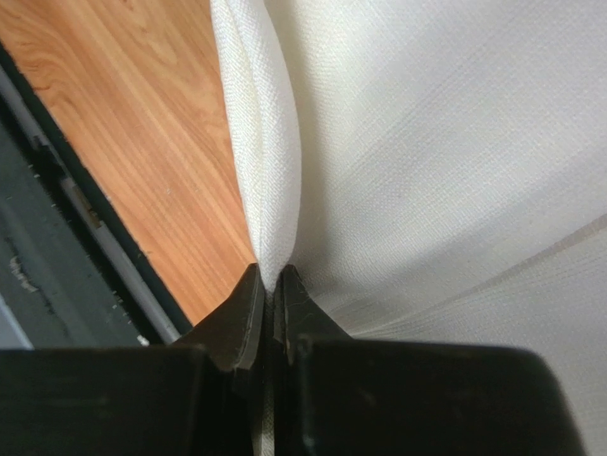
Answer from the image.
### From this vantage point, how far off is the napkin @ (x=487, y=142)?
roughly 108 mm

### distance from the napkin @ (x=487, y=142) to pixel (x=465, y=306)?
roughly 48 mm

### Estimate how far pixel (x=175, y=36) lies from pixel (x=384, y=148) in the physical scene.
roughly 93 mm

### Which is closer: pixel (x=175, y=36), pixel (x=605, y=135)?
pixel (x=605, y=135)

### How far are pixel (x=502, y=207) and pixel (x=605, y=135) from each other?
roughly 26 mm

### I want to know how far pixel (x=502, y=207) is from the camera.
roughly 108 mm

